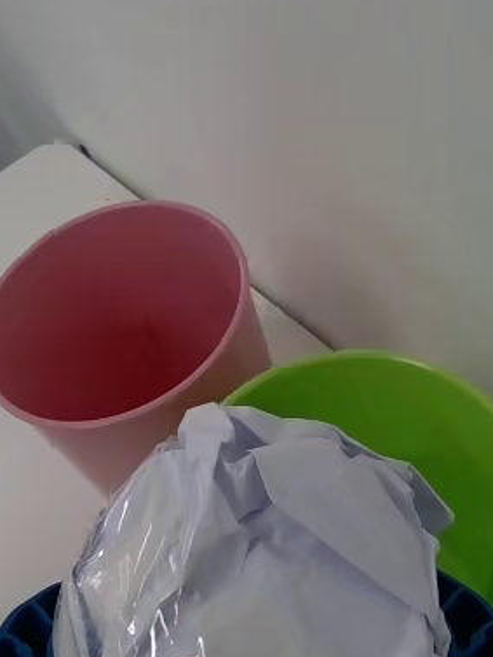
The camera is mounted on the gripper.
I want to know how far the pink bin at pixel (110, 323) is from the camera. approximately 0.513 m
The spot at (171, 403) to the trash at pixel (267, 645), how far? approximately 0.262 m
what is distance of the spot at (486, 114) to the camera approximately 0.317 m
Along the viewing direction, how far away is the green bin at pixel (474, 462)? approximately 0.348 m
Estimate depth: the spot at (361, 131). approximately 0.404 m
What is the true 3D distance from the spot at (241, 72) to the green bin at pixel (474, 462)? approximately 0.295 m
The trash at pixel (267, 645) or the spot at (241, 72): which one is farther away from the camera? the spot at (241, 72)
